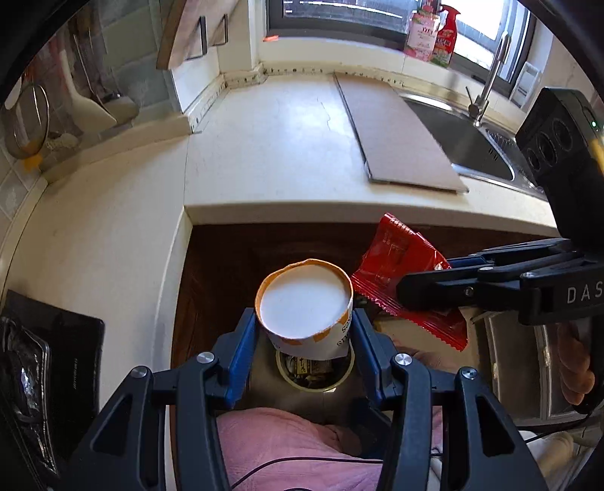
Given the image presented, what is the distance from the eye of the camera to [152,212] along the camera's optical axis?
0.256 m

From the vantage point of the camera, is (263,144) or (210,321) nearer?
(263,144)

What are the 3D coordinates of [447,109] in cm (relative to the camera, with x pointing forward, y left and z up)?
(51.5, -46.7, 46.3)

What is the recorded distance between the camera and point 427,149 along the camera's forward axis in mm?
327

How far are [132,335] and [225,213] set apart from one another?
0.180 m

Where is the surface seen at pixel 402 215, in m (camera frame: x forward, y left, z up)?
(0.286, -0.136, 0.053)

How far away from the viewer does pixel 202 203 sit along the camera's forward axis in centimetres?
26.2

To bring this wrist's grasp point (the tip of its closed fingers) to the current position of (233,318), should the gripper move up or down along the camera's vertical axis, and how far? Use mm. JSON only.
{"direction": "down", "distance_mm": 128}

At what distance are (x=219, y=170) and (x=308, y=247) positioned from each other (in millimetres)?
181

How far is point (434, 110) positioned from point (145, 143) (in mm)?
743

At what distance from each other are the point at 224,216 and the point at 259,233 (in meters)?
0.070

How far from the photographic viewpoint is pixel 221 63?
0.422m

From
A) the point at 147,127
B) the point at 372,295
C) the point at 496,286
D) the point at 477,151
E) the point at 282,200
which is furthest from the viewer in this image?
the point at 477,151

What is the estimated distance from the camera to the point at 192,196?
268 millimetres

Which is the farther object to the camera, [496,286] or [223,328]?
[223,328]

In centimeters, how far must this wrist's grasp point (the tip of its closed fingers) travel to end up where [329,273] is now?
3.1

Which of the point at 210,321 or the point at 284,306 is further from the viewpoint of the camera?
the point at 210,321

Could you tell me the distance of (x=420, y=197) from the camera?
0.907 ft

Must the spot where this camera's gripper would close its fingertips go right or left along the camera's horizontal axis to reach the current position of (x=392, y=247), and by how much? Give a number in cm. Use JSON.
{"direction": "right", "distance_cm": 5.4}

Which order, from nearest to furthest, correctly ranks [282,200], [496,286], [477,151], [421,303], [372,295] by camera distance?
[496,286] < [421,303] < [372,295] < [282,200] < [477,151]

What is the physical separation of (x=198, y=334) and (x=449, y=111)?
2.908ft

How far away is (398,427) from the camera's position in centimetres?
4.8

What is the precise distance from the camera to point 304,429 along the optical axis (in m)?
0.315

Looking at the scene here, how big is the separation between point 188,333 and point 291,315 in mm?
265

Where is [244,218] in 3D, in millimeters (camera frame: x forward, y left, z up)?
(284, 70, 47)

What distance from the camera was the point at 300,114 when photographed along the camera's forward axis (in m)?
0.378

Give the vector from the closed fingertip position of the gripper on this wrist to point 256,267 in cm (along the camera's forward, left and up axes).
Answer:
(30.6, 8.2, 1.2)
